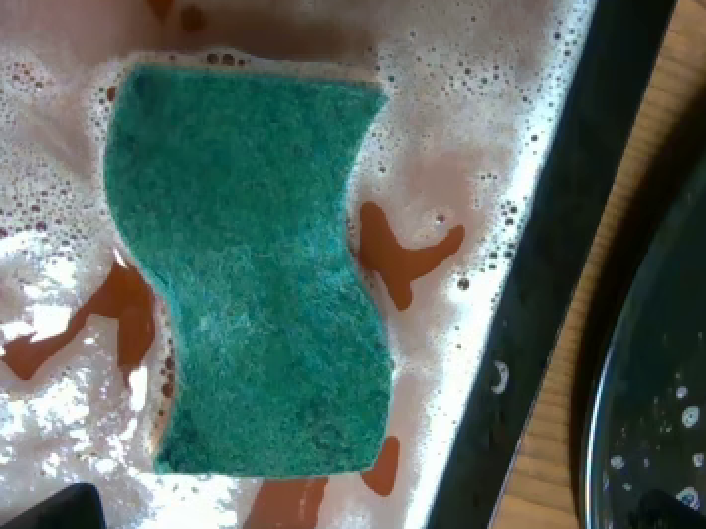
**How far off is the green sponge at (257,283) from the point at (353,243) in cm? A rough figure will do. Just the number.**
4

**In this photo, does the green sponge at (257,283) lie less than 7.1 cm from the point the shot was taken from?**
No

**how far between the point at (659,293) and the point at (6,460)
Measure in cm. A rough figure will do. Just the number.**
22

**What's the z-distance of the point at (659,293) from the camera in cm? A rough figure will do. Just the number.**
22

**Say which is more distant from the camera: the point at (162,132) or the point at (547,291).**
point at (547,291)

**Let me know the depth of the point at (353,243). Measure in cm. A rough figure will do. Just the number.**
20

